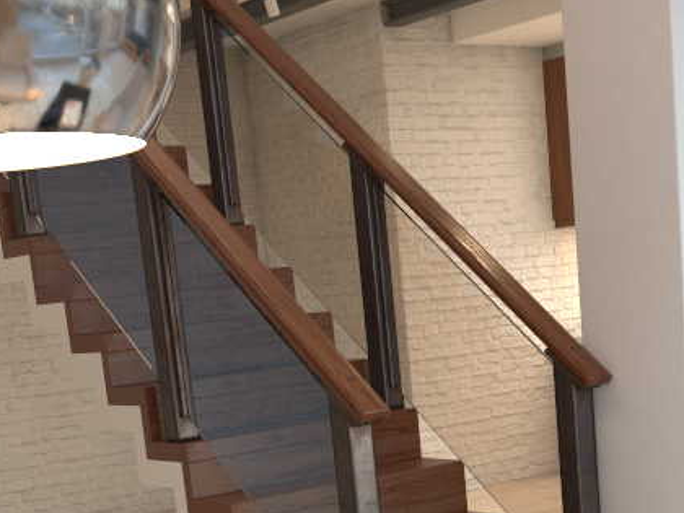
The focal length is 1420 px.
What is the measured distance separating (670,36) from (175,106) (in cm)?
280

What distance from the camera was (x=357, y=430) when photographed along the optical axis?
4.08 m

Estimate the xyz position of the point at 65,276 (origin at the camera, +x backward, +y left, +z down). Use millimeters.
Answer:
(-5721, 1067, 88)

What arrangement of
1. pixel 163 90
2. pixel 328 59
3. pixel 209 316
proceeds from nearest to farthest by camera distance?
1. pixel 163 90
2. pixel 209 316
3. pixel 328 59

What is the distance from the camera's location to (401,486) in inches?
198

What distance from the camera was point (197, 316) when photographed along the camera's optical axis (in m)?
4.78

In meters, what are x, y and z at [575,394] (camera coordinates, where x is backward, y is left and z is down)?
(-4.58, -0.75, 0.43)

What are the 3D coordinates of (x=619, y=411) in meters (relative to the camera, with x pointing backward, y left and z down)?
(-4.54, -0.89, 0.48)

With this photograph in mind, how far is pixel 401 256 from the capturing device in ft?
17.5

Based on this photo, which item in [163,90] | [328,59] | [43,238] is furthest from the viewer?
[328,59]

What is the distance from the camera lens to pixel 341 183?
5.61 metres

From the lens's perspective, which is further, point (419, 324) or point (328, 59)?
point (328, 59)

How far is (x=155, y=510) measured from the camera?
9.71 m

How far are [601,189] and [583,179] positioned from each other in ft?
0.28

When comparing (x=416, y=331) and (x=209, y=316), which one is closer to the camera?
(x=209, y=316)

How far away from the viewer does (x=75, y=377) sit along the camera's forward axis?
547 cm

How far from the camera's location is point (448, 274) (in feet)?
16.8

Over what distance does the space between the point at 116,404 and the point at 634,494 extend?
1.91 meters

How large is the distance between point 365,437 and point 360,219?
4.95 ft

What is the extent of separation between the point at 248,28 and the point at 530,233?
4.16 m

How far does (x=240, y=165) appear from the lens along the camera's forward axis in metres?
6.19

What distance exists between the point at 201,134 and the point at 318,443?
8.07 ft

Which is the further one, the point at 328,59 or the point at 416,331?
the point at 328,59
